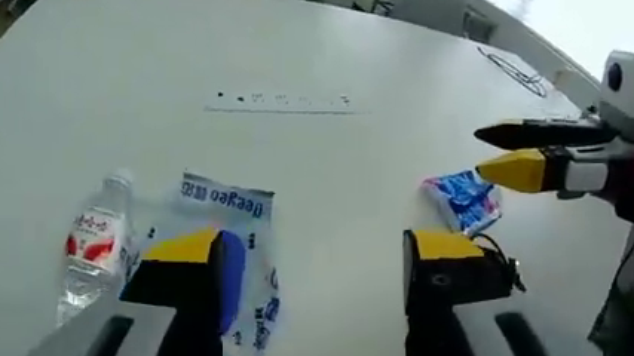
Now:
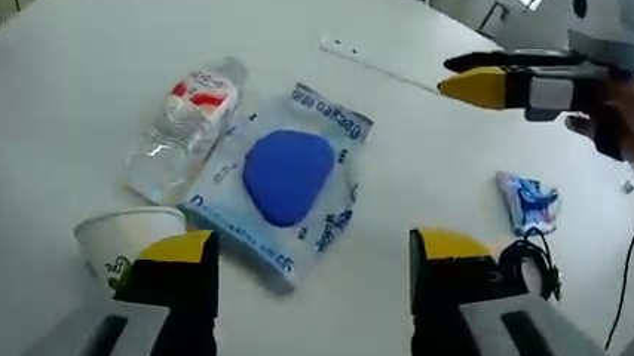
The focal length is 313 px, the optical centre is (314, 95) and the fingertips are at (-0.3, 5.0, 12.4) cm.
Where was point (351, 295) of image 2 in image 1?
out of view
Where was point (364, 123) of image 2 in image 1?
[265, 198]
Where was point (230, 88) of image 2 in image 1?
[115, 224]
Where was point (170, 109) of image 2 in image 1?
[69, 271]
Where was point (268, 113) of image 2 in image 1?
[164, 222]
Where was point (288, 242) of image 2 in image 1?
[228, 351]
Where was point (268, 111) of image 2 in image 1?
[164, 220]
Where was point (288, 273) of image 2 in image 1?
out of view
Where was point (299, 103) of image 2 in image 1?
[192, 197]
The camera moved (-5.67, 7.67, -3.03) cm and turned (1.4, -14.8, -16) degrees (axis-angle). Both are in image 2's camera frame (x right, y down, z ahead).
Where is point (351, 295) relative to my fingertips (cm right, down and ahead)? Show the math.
Same point in image 1: out of view, so can't triangulate
Depth by eye ≈ 21.4 cm
Right of the camera ≈ 2.9 cm
Down from the camera ≈ 16.2 cm
Offset = (right, down, depth) − fingertips = (2.9, 16.2, 21.4) − (-0.3, 5.0, 12.4) = (3.2, 11.2, 9.0) cm
Between the fingers? no
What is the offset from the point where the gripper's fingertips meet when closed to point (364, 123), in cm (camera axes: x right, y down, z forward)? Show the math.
Same point in image 1: (265, 198)
Lens distortion: small
With the camera's turn undone = (265, 198) rotated by (-1.4, 14.8, 16) degrees = (318, 198)
Disparity in y = 198 − 123 = 75 px
Pixels from centre = 198 − 95 = 103 px
Depth = (focal length × move down − pixels from centre × move ahead) ÷ disparity = (313 × 7.67 − 103 × (-3.03)) ÷ 75 = (2400.71 − (-312.09)) ÷ 75 = 2712.8 ÷ 75 = 36.2 cm
Right of the camera = (x − centre x) × depth ÷ focal length = (364 − 314) × 36.2 ÷ 313 = 5.8 cm
Down from the camera = (y − centre y) × depth ÷ focal length = (123 − 95) × 36.2 ÷ 313 = 3.2 cm
Offset = (right, down, depth) − fingertips = (5.8, 3.2, 36.2) − (-0.3, 5.0, 12.4) = (6.1, -1.8, 23.8) cm
Between the fingers? no
